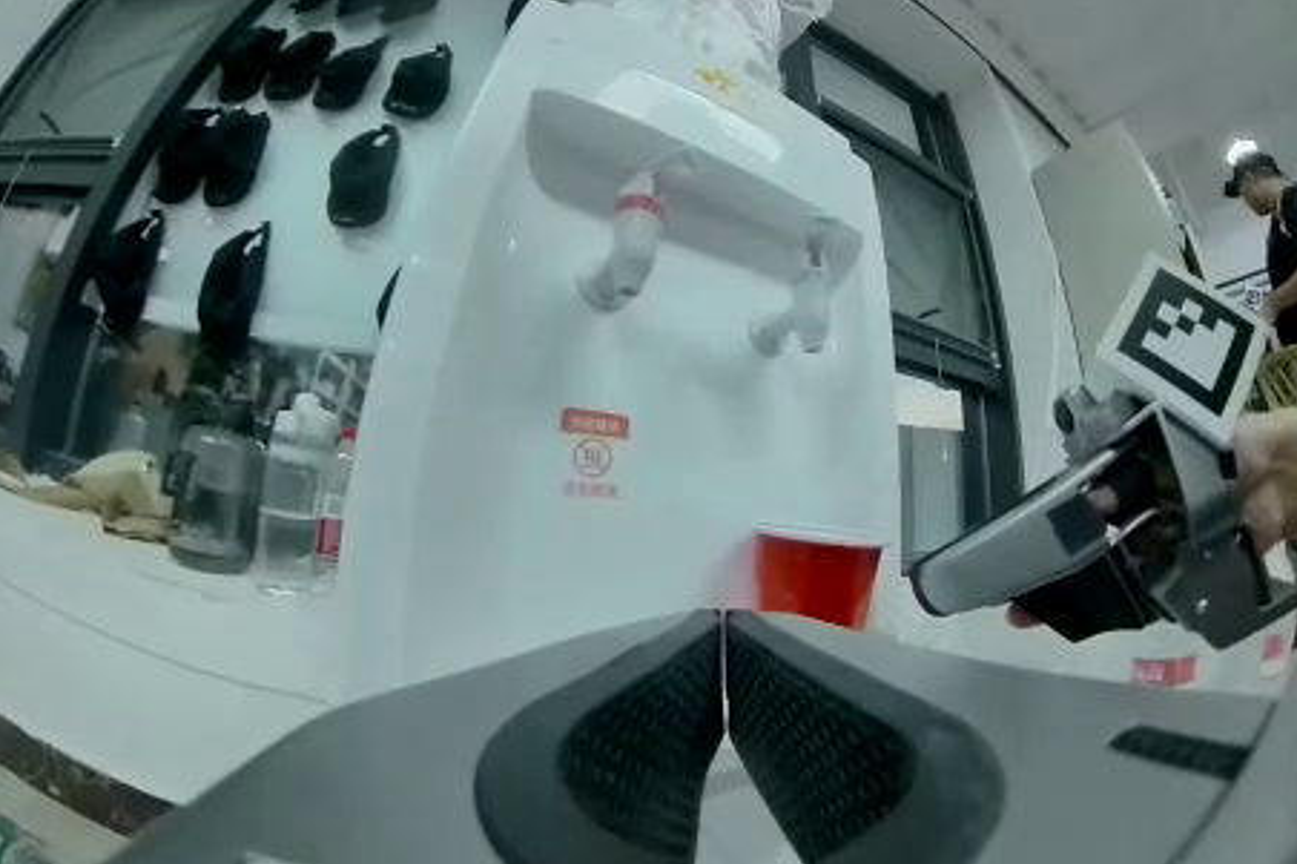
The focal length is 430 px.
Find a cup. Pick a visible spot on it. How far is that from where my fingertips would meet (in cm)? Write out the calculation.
Where the fingertips would meet: at (744, 598), depth: about 11.0 cm
Cup: at (816, 575), depth: about 21.6 cm
Forward = object depth - fingertip depth = 21.6 - 11.0 = 10.6 cm
Right of the fingertips: about 4.6 cm
Down from the fingertips: about 4.0 cm
Distance = sqrt(forward^2 + right^2 + down^2) = sqrt(10.6^2 + 4.6^2 + 4.0^2) = 12.2 cm
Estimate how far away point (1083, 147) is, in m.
1.188
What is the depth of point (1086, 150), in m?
1.180
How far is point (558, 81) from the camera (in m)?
0.195
